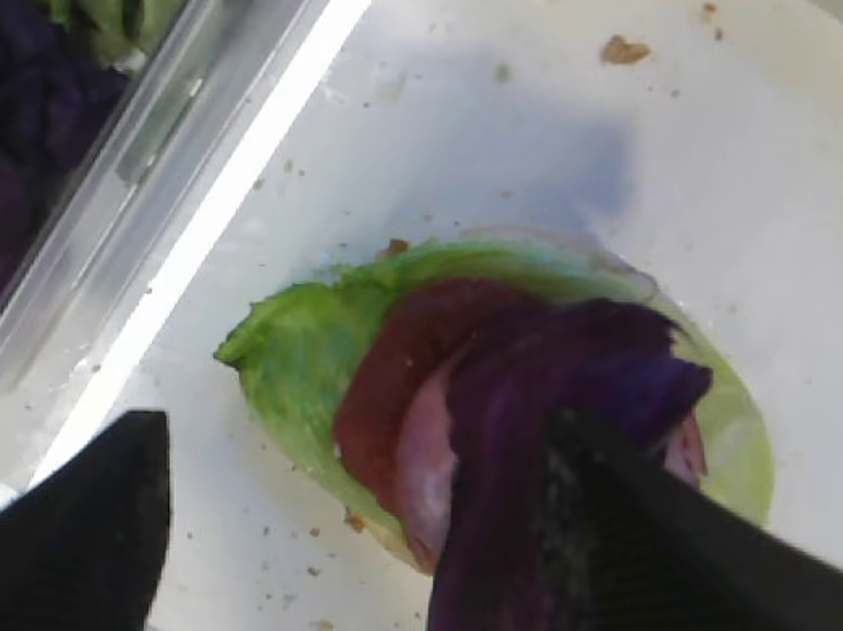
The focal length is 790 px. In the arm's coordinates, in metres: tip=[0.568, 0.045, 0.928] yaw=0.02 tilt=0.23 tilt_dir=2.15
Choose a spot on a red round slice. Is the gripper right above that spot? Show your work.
Red round slice: at (436, 317)
Where the gripper would land: (380, 360)
Gap right in the image: about 0.012 m
Gap up in the image: about 0.010 m
Image right, in the arm's axes = (cos(yaw), sin(yaw)) = (cos(0.02), sin(0.02)) = (1.000, 0.020)
Image up, in the arm's axes = (-sin(yaw), cos(yaw)) = (-0.020, 1.000)
Move = gap right * image right + gap up * image up = 0.012 * (1.000, 0.020) + 0.010 * (-0.020, 1.000) = (0.012, 0.010) m
Target = tip + move = (0.568, 0.045) + (0.012, 0.010) = (0.580, 0.055) m
Distance to move = sqrt(0.012^2 + 0.010^2) = 0.016 m
Lined up (within 0.02 m)? 0.016 < 0.02, so yes
